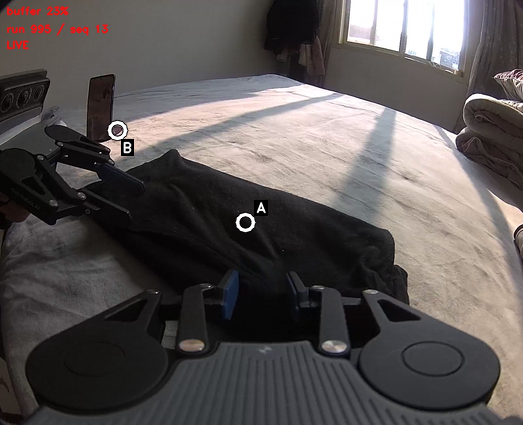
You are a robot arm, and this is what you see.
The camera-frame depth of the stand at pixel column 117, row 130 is 504 mm.
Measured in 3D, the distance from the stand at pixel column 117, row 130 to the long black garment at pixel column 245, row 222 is 501 mm.
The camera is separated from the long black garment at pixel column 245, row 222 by 225 mm.
